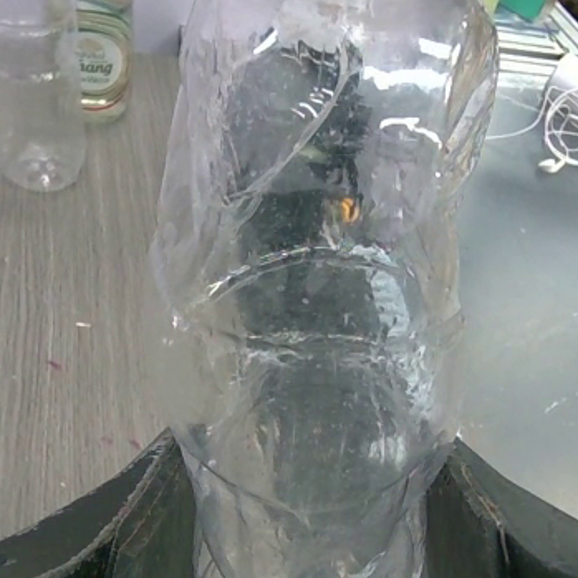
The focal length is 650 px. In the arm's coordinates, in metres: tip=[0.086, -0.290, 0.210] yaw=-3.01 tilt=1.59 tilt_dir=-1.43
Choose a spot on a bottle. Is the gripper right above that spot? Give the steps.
Bottle: pixel (338, 91)
Spot straight below the gripper: (313, 440)
Error right in the picture ~ -0.010 m, ignoring height (the point only appears right of the landing spot because of the viewpoint)
Error up in the picture ~ 0.011 m
Picture right, in the arm's axes = (cos(yaw), sin(yaw)) = (cos(-3.01), sin(-3.01)) = (-0.991, -0.131)
Picture up, in the arm's axes = (-sin(yaw), cos(yaw)) = (0.131, -0.991)
Move = error right * picture right + error up * picture up = -0.010 * (-0.991, -0.131) + 0.011 * (0.131, -0.991) = (0.011, -0.010) m
New position = tip + move = (0.086, -0.290) + (0.011, -0.010) = (0.097, -0.300) m
Length of the move = sqrt(0.011**2 + (-0.010)**2) = 0.015 m
Lined up (within 0.02 m)? 0.015 < 0.02, so yes
